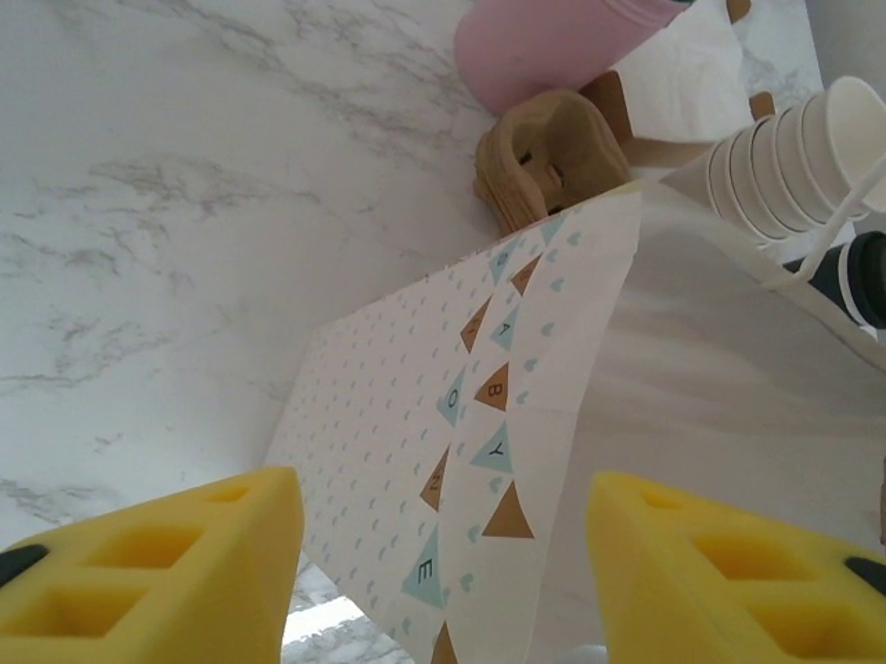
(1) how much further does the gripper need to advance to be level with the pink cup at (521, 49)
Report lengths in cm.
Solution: 36.3 centimetres
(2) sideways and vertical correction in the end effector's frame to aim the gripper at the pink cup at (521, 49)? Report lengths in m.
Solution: 0.049 metres right and 0.061 metres up
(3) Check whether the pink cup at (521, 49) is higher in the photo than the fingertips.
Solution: yes
